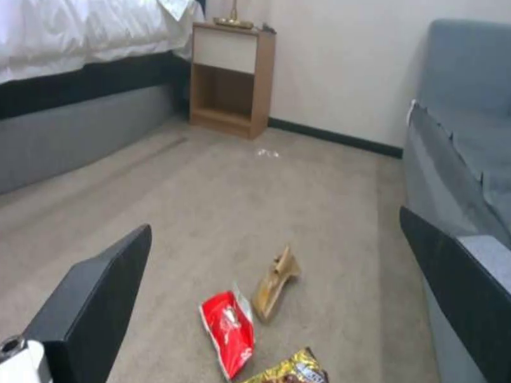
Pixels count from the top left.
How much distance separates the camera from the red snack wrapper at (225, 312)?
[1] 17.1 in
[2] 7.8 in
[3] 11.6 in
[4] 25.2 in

4

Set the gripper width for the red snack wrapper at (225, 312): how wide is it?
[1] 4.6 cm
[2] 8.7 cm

2

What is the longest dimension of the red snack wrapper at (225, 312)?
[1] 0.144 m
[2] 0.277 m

1

